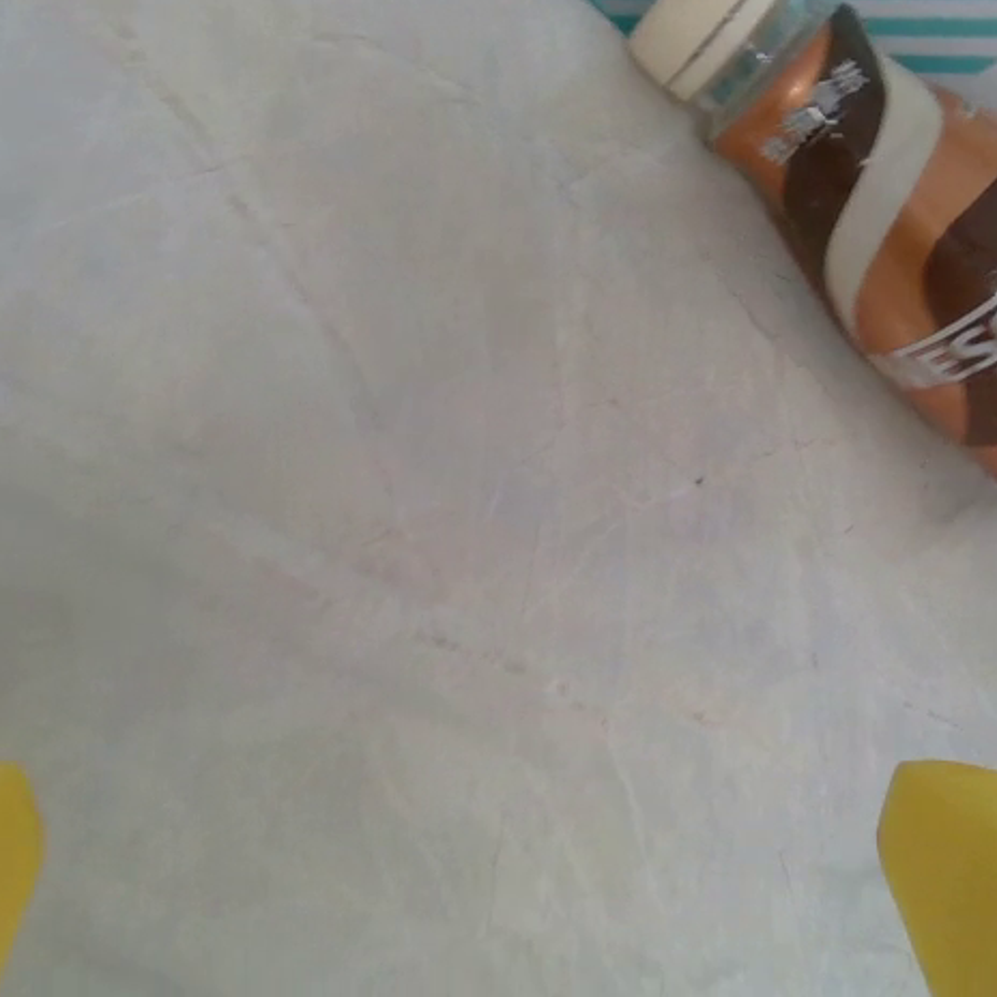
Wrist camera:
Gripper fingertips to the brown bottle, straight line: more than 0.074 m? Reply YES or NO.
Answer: YES
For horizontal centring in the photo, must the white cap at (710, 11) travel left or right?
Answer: left
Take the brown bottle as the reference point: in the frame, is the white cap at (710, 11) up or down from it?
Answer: up
